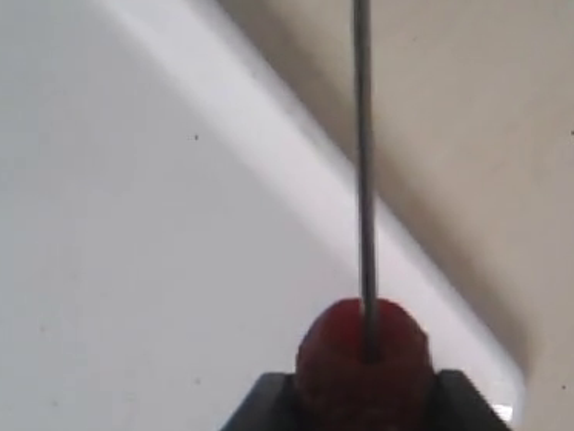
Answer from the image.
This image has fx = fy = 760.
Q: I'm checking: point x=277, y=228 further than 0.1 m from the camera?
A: yes
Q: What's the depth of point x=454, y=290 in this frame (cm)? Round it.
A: 25 cm
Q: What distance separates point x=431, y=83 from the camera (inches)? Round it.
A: 9 in
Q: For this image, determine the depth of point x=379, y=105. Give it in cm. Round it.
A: 22 cm
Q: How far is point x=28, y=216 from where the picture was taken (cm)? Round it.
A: 18 cm
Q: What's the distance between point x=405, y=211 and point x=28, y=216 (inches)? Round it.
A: 4 in
